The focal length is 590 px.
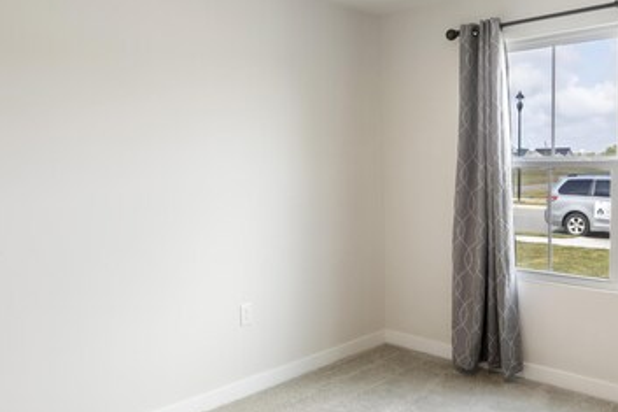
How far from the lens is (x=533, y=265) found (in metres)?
3.45

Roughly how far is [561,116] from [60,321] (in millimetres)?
2764

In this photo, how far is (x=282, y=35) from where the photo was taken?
356 centimetres

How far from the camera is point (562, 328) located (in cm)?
328

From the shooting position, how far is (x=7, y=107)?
2626mm

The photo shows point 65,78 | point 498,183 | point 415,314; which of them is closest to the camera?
point 65,78

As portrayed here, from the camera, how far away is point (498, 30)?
331cm

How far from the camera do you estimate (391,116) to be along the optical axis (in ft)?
13.4

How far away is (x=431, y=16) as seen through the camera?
377 centimetres

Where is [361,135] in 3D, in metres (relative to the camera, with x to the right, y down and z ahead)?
(0.37, -0.49, 4.06)

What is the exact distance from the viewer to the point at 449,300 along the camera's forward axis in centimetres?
384

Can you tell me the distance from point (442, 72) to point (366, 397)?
202 centimetres

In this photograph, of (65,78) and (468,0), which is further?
(468,0)

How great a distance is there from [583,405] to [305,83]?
243 centimetres

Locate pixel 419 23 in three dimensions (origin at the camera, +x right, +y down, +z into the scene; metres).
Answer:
(0.74, -1.22, 3.84)

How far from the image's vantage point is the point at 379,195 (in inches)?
165

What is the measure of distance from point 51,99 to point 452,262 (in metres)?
2.39

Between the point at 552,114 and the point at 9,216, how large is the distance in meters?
2.78

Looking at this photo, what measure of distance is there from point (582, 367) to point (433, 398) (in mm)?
850

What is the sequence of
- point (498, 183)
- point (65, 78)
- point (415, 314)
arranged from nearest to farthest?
point (65, 78) → point (498, 183) → point (415, 314)

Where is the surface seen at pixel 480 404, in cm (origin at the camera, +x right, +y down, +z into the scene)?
(93, 105, 317)

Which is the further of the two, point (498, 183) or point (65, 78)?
point (498, 183)

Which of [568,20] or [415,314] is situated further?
[415,314]
